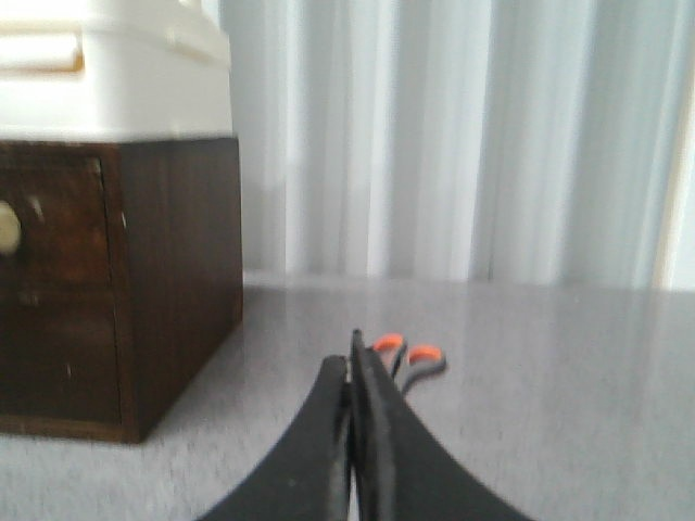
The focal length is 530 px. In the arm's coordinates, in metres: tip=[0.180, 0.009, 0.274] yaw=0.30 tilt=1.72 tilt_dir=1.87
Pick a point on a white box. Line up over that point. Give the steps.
White box: at (104, 70)
Where the gripper would land: below the picture
Offset right in the picture ≈ -0.153 m
Offset up in the picture ≈ 0.241 m
Picture right, in the arm's axes = (cos(yaw), sin(yaw)) = (cos(0.30), sin(0.30)) = (0.955, 0.296)
Picture up, in the arm's axes = (-sin(yaw), cos(yaw)) = (-0.296, 0.955)
Move = offset right × picture right + offset up × picture up = -0.153 × (0.955, 0.296) + 0.241 × (-0.296, 0.955) = (-0.217, 0.185) m
Target = tip + move = (0.180, 0.009) + (-0.217, 0.185) = (-0.037, 0.194) m
Length of the move = √((-0.217)² + 0.185²) = 0.285 m
Already lined up (within 0.02 m)? 0.285 ≥ 0.02, so no
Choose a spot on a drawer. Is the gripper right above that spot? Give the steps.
Drawer: at (57, 335)
Where the gripper would land: below the picture
Offset right in the picture ≈ -0.203 m
Offset up in the picture ≈ 0.237 m
Picture right, in the arm's axes = (cos(yaw), sin(yaw)) = (cos(0.30), sin(0.30)) = (0.955, 0.296)
Picture up, in the arm's axes = (-sin(yaw), cos(yaw)) = (-0.296, 0.955)
Move = offset right × picture right + offset up × picture up = -0.203 × (0.955, 0.296) + 0.237 × (-0.296, 0.955) = (-0.264, 0.166) m
Target = tip + move = (0.180, 0.009) + (-0.264, 0.166) = (-0.084, 0.175) m
Length of the move = √((-0.264)² + 0.166²) = 0.312 m
Lined up (within 0.02 m)? 0.312 ≥ 0.02, so no
